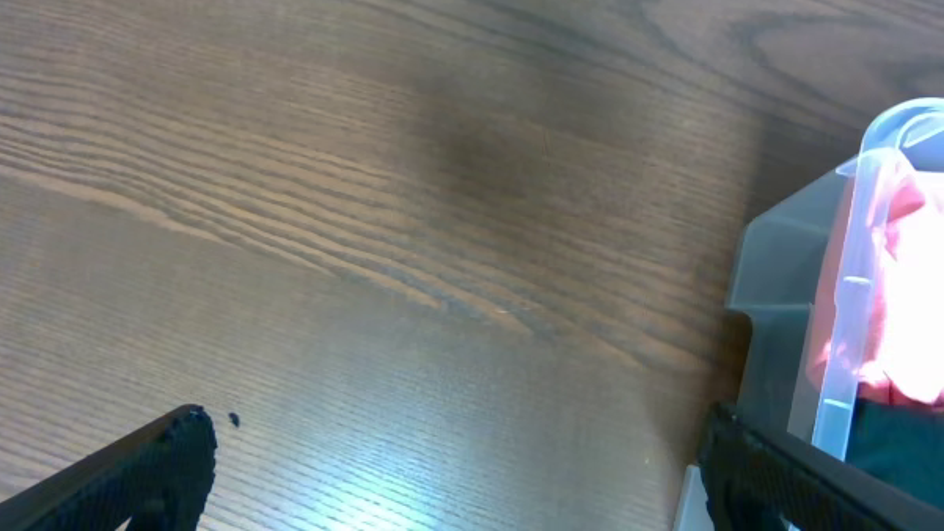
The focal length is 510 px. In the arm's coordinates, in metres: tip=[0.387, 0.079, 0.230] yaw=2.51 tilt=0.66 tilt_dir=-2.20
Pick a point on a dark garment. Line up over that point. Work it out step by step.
Dark garment: at (897, 434)
Spot straight below the gripper: (442, 374)
Offset right in the picture: about 0.174 m
Offset up in the picture: about -0.016 m
Picture right, in the arm's axes = (cos(yaw), sin(yaw)) = (cos(2.51), sin(2.51)) = (-0.807, 0.590)
Picture up, in the arm's axes = (-sin(yaw), cos(yaw)) = (-0.590, -0.807)
Move = offset right * picture right + offset up * picture up = 0.174 * (-0.807, 0.590) + (-0.016) * (-0.590, -0.807) = (-0.131, 0.116) m
Goal = tip + move = (0.387, 0.079) + (-0.131, 0.116) = (0.256, 0.195) m
Length of the move = sqrt((-0.131)^2 + 0.116^2) = 0.175 m
Already lined up (within 0.02 m)? 0.175 >= 0.02, so no
